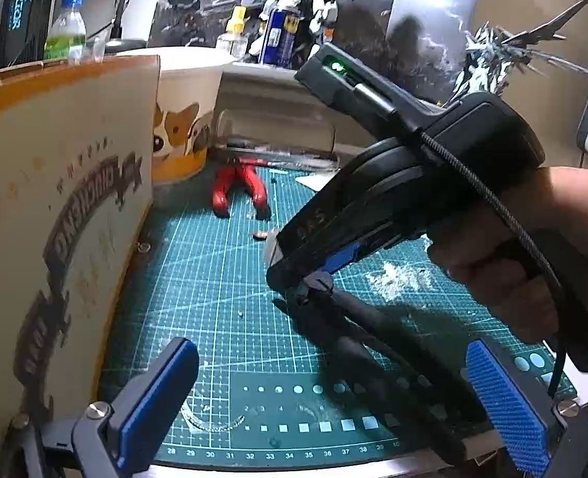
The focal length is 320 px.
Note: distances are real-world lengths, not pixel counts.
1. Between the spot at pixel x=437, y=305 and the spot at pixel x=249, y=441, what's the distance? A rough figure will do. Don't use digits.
nineteen centimetres
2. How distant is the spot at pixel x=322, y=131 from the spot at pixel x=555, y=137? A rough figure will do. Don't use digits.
sixty-seven centimetres
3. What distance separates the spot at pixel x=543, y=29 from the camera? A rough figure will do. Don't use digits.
twenty-nine centimetres
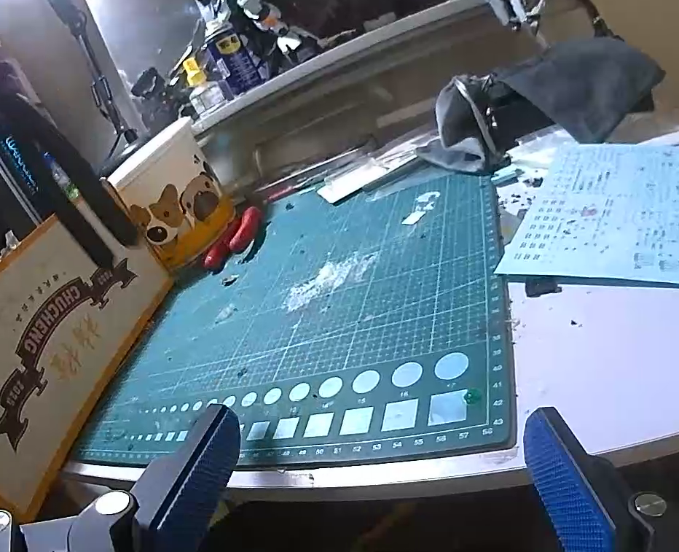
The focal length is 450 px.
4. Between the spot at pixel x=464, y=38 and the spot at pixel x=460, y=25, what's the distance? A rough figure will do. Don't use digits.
two centimetres
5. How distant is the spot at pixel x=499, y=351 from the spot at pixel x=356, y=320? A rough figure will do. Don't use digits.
ten centimetres
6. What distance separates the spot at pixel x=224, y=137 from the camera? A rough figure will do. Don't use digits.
sixty-seven centimetres
